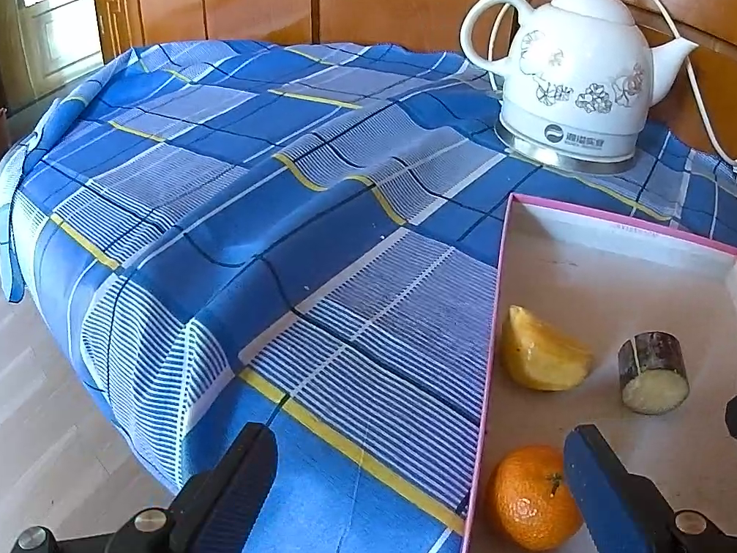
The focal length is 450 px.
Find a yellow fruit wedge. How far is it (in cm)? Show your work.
Position in the image: (541, 359)
Edges: (520, 384), (556, 329)
Size in pixels = sqrt((556 - 520)**2 + (384 - 329)**2) = 66 px
True size ~ 3.1 cm
Distance = focal length * true size / size in pixels = 450 * 3.1 / 66 = 21.1 cm
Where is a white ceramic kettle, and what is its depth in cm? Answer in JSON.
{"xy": [582, 75], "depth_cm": 33.8}
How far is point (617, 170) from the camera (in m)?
0.404
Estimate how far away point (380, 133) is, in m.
0.404
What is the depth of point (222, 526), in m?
0.077
